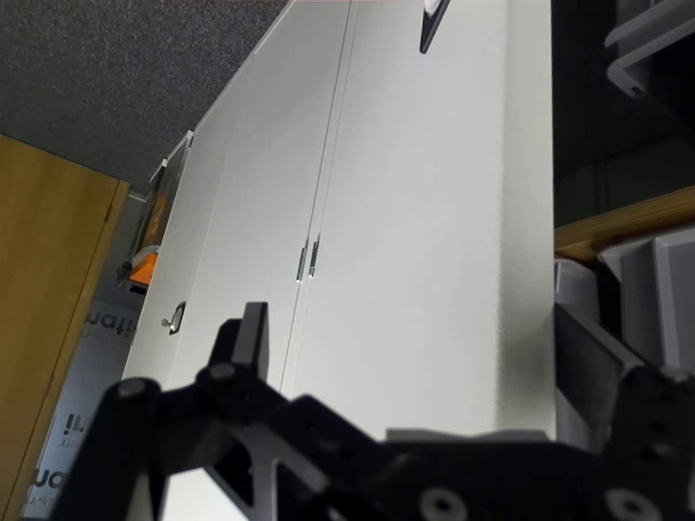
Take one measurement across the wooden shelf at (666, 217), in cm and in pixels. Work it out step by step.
Real size ≈ 3.0 cm
Endpoints: (660, 195), (671, 230)
Size in pixels = √((671 - 660)² + (230 - 195)²) = 37 px
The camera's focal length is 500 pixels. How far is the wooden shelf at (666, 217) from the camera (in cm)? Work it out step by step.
Depth = focal length × real size / size in pixels = 500 × 3.0 / 37 = 40.5 cm
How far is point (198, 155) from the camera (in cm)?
202.2
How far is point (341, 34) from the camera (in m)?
1.05
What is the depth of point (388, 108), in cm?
76.1
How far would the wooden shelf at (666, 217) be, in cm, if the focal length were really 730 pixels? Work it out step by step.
Depth = focal length × real size / size in pixels = 730 × 3.0 / 37 = 59.2 cm
